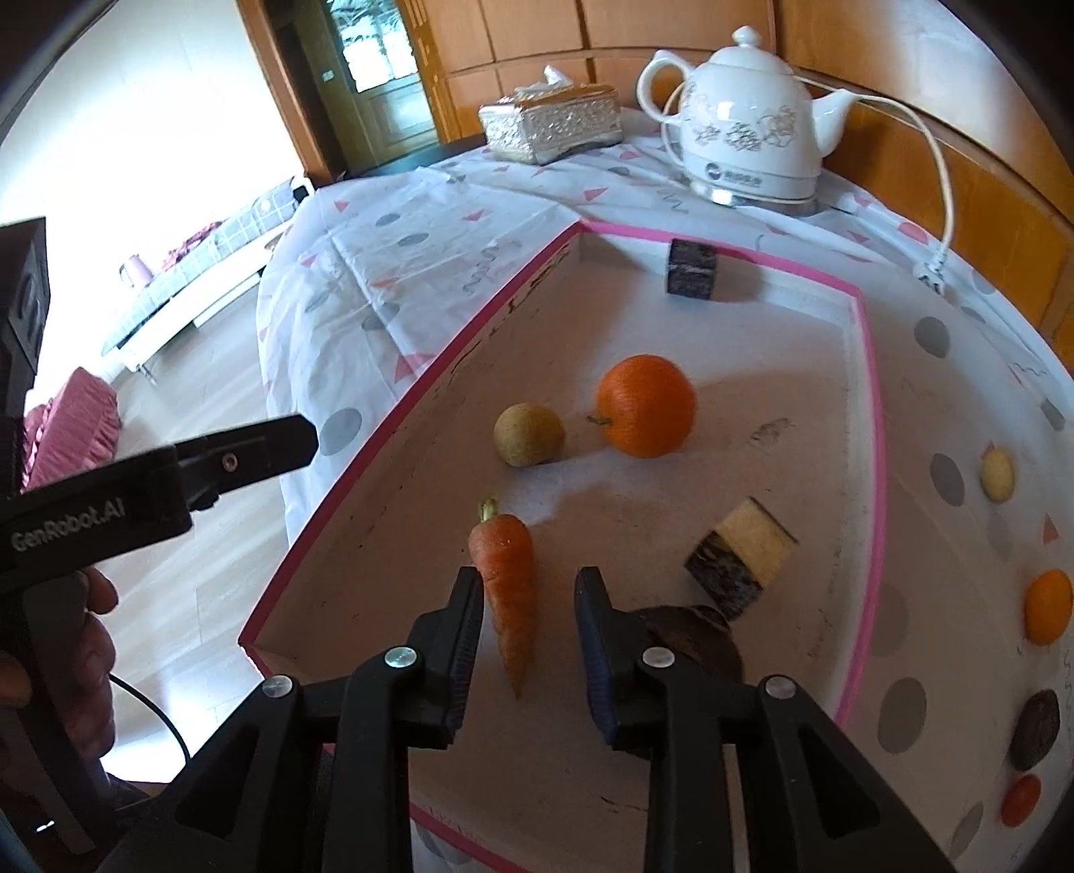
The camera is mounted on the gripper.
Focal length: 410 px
Operator: Look at the dark round fruit at <698, 631>. Is the pink-rimmed tray at <435, 371> farther from the camera than that, or closer?
Robot: Farther.
Operator: Toward the pink-rimmed tray at <435, 371>: must the dark round fruit at <698, 631> shift left or right in the frame?
Robot: Left.
Operator: To get to the dark round fruit at <698, 631>, does the small yellowish fruit at <528, 434> need to travel up or down in the frame?
Robot: Down.
Operator: which way does the small yellowish fruit at <528, 434> need to move to get to the dark round fruit at <698, 631>? left or right?
Robot: Right.
Operator: Hey, how would you shift the carrot at <509, 576> so it ends up where the dark round fruit at <698, 631> is? Use the camera's left/right, up/down and forward/back.
Robot: 53 mm right, 11 mm down, 27 mm back.
Operator: hey, quick one: if someone slid the tissue box at <550, 120> over to the dark round fruit at <698, 631>, would it be getting closer to the camera or farther from it?
Robot: Closer.
Operator: width of the small yellowish fruit at <528, 434> less than 47 mm?
Robot: Yes.
